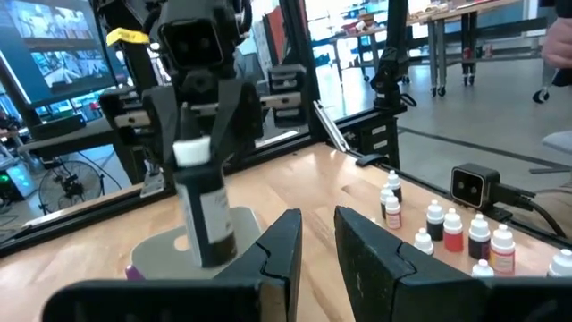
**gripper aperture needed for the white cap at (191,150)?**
It's about 0.016 meters across.

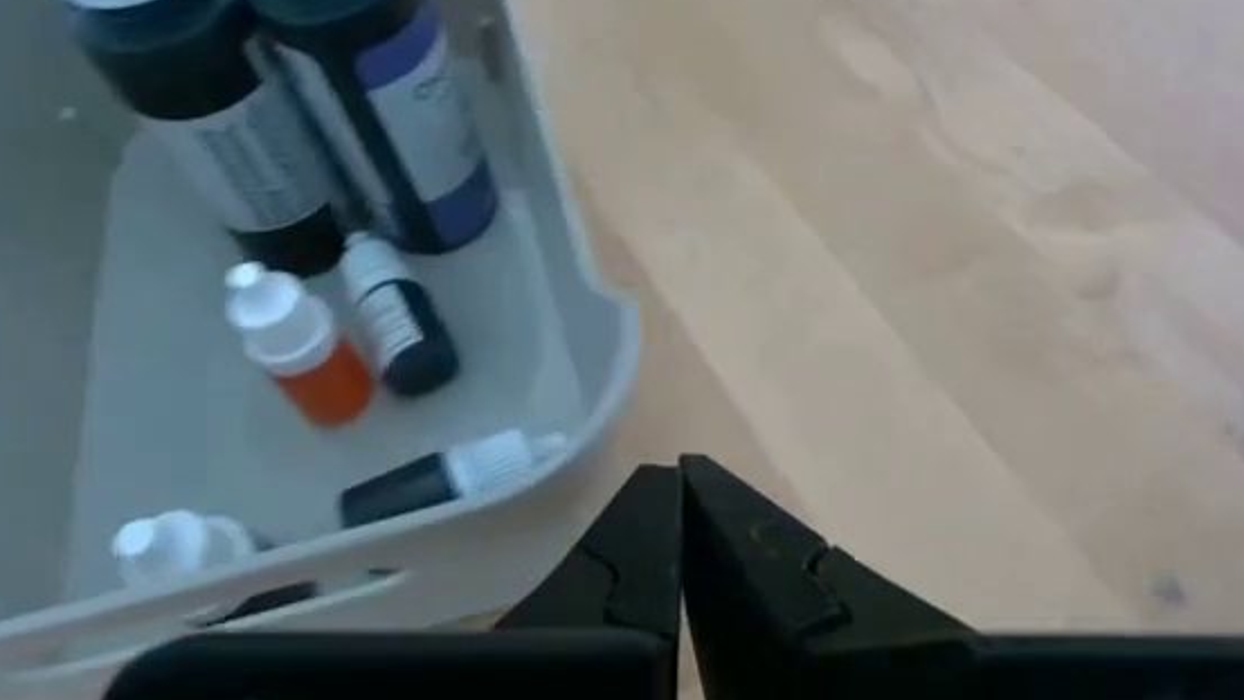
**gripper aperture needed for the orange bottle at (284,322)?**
It's about 0.019 meters across.

